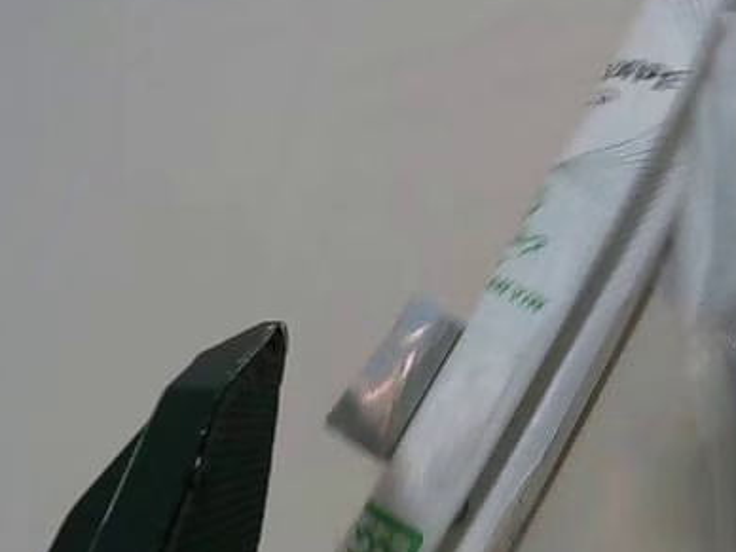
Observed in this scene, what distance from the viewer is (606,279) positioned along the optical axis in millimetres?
118

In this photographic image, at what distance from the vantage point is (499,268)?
0.125 m

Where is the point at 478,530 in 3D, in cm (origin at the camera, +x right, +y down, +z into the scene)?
(1.7, 3.8, 11.5)

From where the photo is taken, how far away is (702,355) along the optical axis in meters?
0.109

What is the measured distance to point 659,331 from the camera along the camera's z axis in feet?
0.380

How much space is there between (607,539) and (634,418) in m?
0.018

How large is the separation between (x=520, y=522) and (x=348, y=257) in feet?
0.224

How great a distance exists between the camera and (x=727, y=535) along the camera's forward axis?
95 mm

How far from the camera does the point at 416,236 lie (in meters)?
0.153

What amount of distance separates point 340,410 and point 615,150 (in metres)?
0.067

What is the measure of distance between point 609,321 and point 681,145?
32 mm

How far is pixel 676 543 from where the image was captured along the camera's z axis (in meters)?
0.101

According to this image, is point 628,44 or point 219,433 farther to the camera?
point 628,44

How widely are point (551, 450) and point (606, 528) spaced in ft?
0.044

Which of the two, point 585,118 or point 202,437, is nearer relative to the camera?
point 202,437

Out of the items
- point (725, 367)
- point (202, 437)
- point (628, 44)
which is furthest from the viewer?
point (628, 44)

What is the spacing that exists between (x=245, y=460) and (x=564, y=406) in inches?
1.97

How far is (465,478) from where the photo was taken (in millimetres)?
115

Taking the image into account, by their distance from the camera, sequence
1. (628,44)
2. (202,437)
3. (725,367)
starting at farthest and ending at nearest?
(628,44)
(725,367)
(202,437)

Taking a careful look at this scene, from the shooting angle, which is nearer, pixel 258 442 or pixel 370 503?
pixel 258 442

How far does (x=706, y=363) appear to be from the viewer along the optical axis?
0.108m

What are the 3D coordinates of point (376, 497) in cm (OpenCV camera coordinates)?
(0.2, 3.5, 12.2)

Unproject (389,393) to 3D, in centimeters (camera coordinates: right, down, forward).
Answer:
(0.4, 2.0, 13.4)
